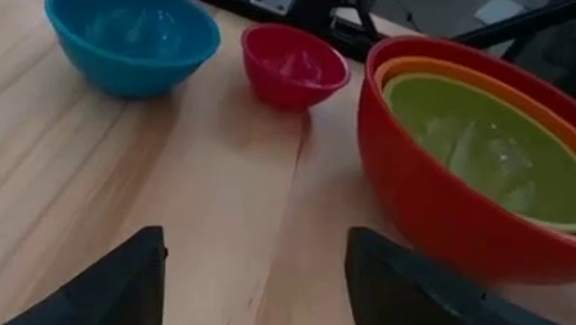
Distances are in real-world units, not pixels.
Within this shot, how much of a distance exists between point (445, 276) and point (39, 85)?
41.7 centimetres

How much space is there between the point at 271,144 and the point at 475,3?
3.711m

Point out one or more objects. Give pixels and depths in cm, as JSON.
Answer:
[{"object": "bowls", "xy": [129, 40], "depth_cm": 47.4}]

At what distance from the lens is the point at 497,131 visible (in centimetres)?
49.7

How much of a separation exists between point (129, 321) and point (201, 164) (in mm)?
349

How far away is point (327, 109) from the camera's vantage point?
0.552 m

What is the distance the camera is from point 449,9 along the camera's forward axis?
3.455 metres

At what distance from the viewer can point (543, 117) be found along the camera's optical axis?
49.5 centimetres

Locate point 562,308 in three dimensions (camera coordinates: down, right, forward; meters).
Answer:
(0.124, 0.230, 0.452)

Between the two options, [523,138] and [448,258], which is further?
[523,138]

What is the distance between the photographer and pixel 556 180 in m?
0.455

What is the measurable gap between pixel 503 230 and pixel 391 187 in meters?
0.082

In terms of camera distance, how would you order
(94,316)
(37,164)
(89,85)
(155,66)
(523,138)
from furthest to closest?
(523,138) → (89,85) → (155,66) → (37,164) → (94,316)

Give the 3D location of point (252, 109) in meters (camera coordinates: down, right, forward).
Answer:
(-0.053, -0.038, 0.500)

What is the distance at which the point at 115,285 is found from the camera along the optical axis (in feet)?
0.236

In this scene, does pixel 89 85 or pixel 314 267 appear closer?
pixel 314 267

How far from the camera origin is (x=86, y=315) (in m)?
0.062

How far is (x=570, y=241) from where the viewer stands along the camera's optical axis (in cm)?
32.5
